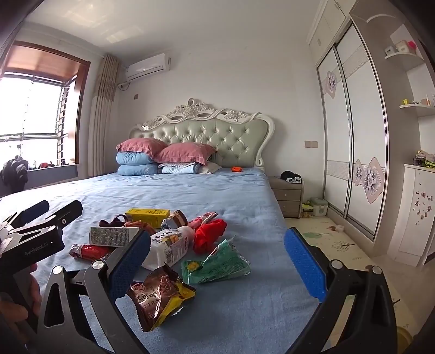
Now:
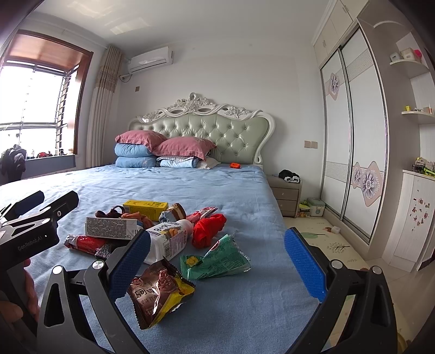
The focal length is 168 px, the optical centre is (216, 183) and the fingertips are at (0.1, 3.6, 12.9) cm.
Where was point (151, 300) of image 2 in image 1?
[153, 304]
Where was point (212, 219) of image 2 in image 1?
[212, 224]
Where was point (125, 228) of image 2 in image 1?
[128, 236]
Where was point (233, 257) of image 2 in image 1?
[233, 261]
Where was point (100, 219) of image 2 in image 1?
[103, 228]
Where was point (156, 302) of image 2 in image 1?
[157, 306]
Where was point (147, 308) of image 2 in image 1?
[149, 311]
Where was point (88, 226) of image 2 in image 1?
[92, 236]
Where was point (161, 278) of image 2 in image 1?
[162, 284]
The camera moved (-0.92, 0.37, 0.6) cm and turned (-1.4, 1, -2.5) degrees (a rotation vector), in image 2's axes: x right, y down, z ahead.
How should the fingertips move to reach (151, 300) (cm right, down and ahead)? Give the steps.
Match in image 1: (153, 304)
Lens distortion: too large to triangulate
Estimated depth ≈ 13.4 cm
Right of the camera ≈ -6.8 cm
Down from the camera ≈ 12.3 cm
From the fingertips = (right, down, depth) - fingertips = (-6.8, 12.3, 13.4) - (0.1, 3.6, 12.9) = (-6.9, 8.7, 0.5) cm
Between the fingers? no
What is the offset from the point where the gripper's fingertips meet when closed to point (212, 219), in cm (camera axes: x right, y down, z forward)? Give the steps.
Match in image 1: (212, 224)
Lens distortion: small
With the camera's turn undone = (212, 224) rotated by (1.4, -1, 2.5) degrees = (207, 219)
Parallax in x = 207 - 212 = -5 px, too small to triangulate
Estimated depth ≈ 33.3 cm
Right of the camera = (x - centre x) · depth / focal length = (212 - 216) · 33.3 / 168 = -0.8 cm
Down from the camera = (y - centre y) · depth / focal length = (219 - 183) · 33.3 / 168 = 7.1 cm
From the fingertips = (right, down, depth) - fingertips = (-0.8, 7.1, 33.3) - (0.1, 3.6, 12.9) = (-0.9, 3.5, 20.4) cm
Between the fingers? no
